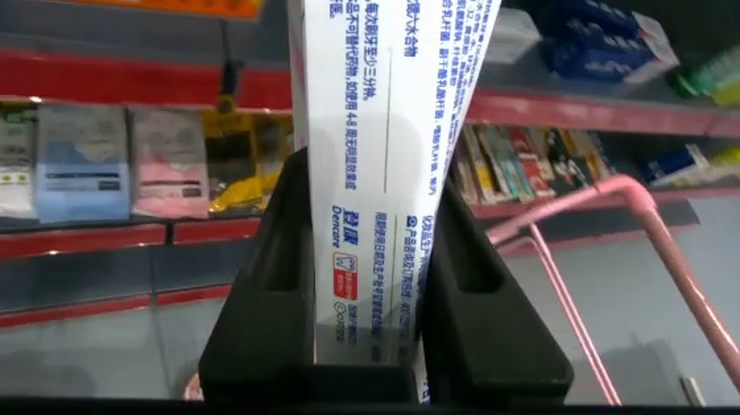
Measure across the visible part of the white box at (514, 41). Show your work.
True size ≈ 6.1 cm
Opposite edges: (508, 64), (524, 11)
Apparent size = √((524 - 508)² + (64 - 11)²) = 55 px
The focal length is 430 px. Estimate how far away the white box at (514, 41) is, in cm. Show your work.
Depth = focal length · true size / apparent size = 430 · 6.1 / 55 = 47.7 cm
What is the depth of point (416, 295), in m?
0.090
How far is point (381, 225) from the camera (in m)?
0.082
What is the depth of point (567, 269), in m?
1.675
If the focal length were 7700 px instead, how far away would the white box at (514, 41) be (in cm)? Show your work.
Depth = focal length · true size / apparent size = 7700 · 6.1 / 55 = 854.0 cm
